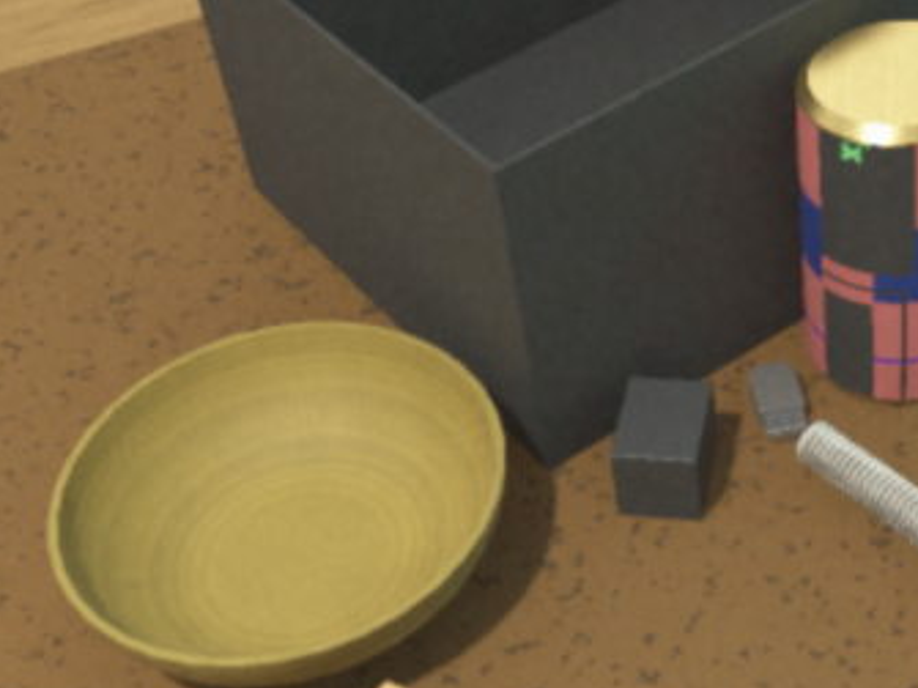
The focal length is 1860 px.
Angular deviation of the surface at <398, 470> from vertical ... 61 degrees
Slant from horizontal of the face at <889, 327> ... 90 degrees
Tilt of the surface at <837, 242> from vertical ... 0 degrees
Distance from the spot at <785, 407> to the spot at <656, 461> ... 6.4cm
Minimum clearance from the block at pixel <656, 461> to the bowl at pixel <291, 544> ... 3.6cm
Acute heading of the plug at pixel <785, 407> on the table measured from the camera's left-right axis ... 85 degrees
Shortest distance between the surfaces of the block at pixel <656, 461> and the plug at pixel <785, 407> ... 1.6cm
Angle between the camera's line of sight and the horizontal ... 42 degrees
